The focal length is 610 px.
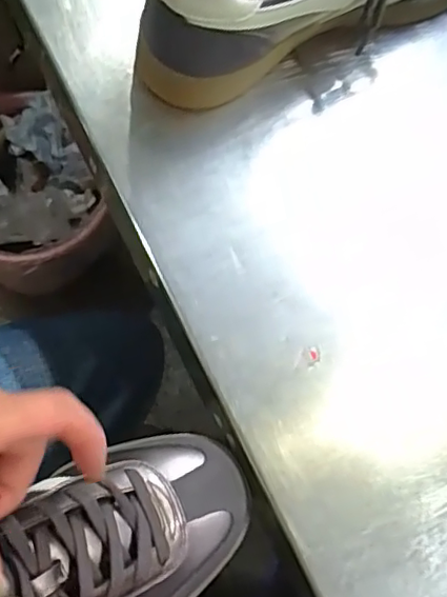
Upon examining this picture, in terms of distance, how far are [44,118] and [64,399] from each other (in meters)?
0.703

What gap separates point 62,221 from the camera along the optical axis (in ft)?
2.803

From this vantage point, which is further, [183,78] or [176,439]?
[183,78]

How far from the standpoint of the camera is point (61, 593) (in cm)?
26.8

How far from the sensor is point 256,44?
1.223 ft

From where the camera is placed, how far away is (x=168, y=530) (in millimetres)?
313

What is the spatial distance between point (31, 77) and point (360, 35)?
593 millimetres

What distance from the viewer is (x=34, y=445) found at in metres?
0.260

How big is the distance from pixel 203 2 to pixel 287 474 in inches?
10.11

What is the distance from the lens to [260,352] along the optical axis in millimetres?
361

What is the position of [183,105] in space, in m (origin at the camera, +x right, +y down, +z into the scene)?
(-0.028, -0.123, 0.397)

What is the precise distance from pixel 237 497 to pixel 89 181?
25.23 inches

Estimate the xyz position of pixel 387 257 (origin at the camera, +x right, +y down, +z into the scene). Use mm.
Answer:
(110, -28, 452)

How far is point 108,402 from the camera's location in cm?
49.4

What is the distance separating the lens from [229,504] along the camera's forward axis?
13.11 inches

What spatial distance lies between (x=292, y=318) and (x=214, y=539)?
0.439 feet

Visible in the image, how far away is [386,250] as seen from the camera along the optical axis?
451 mm

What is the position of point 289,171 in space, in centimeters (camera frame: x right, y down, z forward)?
(4.1, -8.5, 42.8)

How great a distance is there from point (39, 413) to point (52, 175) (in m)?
0.678
